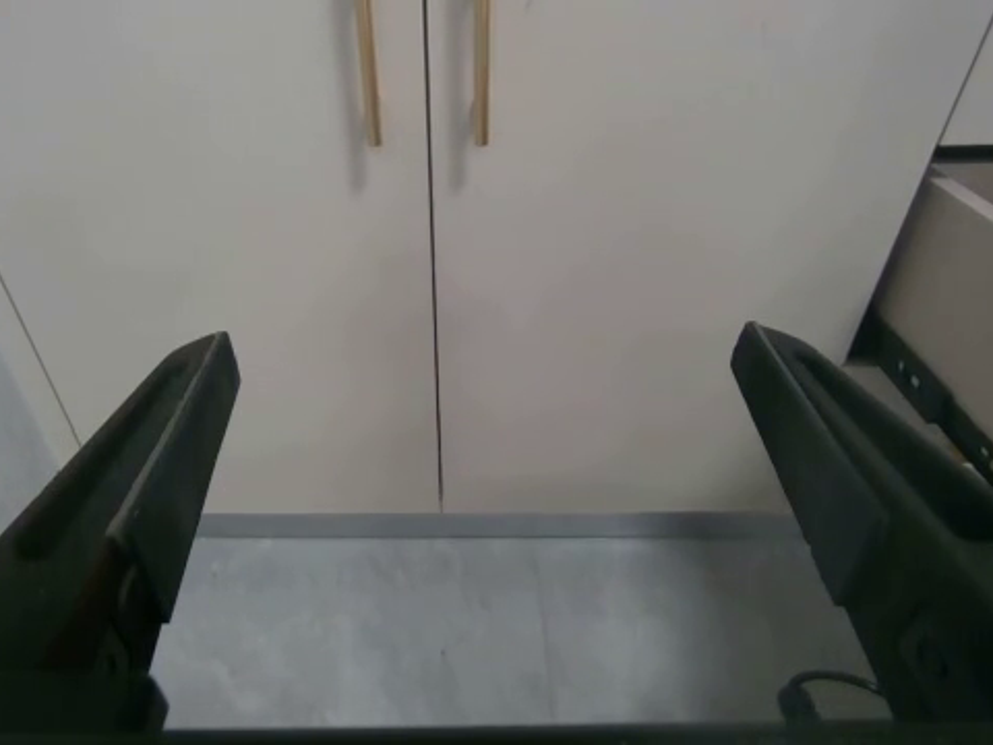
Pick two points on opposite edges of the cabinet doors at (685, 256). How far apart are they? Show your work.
True size ≈ 39.2 cm
Edge pixels: (437, 256), (886, 256)
Size in the image = 886 - 437 = 449 px
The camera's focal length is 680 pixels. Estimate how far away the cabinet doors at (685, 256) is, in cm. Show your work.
Depth = focal length × true size / size in the image = 680 × 39.2 / 449 = 59.4 cm
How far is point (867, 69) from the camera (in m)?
0.491
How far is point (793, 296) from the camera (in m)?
0.612
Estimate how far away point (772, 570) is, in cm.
84.6
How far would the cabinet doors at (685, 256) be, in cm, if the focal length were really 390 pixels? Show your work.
Depth = focal length × true size / size in the image = 390 × 39.2 / 449 = 34.0 cm
